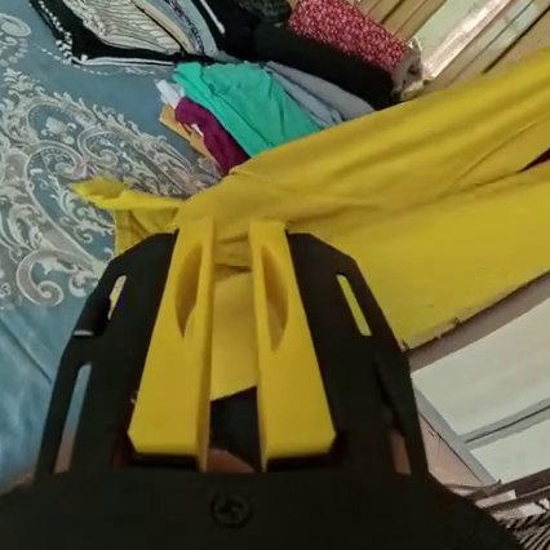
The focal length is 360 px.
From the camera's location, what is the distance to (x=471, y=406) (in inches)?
79.73

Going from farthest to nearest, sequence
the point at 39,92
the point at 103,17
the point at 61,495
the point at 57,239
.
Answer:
the point at 103,17 > the point at 39,92 > the point at 57,239 > the point at 61,495

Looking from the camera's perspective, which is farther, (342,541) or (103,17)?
(103,17)

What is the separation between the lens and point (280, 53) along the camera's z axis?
3.826 feet

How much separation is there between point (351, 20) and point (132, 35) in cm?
72.7

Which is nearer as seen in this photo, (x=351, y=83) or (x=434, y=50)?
(x=351, y=83)

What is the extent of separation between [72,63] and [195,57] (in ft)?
1.61

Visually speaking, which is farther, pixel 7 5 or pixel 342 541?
pixel 7 5

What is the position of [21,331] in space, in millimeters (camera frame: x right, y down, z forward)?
(-307, 76, 373)

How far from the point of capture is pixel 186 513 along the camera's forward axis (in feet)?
0.16

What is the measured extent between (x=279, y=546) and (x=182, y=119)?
972 millimetres

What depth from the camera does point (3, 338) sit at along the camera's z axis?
352 millimetres

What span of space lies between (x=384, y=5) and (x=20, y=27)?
4.929 feet

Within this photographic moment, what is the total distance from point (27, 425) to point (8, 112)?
1.946ft

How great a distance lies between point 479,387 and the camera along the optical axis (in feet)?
6.39

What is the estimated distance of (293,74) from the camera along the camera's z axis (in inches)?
46.37

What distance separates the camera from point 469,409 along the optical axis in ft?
6.71

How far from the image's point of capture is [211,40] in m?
1.13

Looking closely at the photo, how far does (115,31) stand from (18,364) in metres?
0.96

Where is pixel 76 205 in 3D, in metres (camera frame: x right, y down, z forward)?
(-0.331, -0.112, 0.539)

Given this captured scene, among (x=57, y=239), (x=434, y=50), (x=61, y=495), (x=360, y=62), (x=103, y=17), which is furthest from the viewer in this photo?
(x=434, y=50)

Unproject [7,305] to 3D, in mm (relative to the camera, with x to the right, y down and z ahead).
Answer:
(-333, 46, 376)

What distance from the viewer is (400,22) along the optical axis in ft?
4.46
